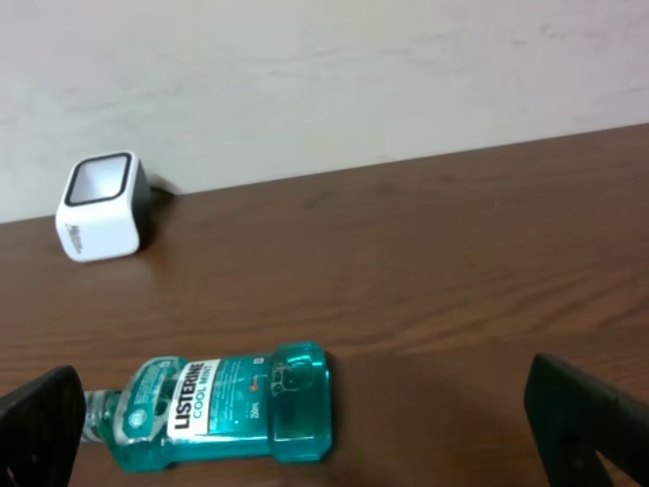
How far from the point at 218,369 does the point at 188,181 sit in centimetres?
38.4

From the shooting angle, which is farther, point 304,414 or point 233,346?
point 233,346

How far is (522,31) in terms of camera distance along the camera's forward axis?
0.522 m

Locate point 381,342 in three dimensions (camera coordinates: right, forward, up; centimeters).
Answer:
(4.2, 32.8, -7.3)

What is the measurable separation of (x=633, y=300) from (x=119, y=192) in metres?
0.478

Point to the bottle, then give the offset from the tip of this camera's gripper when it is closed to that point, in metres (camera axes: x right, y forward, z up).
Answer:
(226, 405), offset (-0.050, 0.155, -0.059)

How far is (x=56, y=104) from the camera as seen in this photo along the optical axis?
532 millimetres

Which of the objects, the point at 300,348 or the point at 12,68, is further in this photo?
the point at 12,68

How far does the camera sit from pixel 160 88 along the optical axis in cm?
53.0

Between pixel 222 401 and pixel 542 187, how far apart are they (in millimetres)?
412

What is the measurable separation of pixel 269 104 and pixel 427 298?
32.5 cm

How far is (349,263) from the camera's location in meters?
0.420

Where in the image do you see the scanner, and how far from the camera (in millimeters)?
(104,204), 457 millimeters

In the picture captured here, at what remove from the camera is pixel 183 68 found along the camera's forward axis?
519 millimetres

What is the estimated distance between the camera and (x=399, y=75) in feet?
1.766

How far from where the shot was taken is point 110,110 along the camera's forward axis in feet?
1.771

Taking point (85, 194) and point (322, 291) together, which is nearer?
point (322, 291)

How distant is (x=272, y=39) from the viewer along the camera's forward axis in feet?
1.670

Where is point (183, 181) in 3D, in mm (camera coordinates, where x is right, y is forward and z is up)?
(-196, 597, 85)
